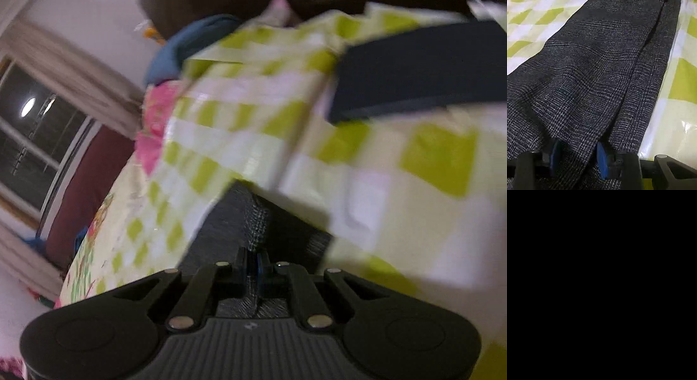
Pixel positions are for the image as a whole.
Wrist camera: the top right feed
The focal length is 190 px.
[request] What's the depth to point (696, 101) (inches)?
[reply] 5.9 in
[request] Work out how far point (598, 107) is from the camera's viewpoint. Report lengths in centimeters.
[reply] 15.7 cm
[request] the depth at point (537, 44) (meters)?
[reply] 0.310 m
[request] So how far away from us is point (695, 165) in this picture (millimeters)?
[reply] 118 mm
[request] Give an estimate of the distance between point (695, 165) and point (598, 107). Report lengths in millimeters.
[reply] 92 mm
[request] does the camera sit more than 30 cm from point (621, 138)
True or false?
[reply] false
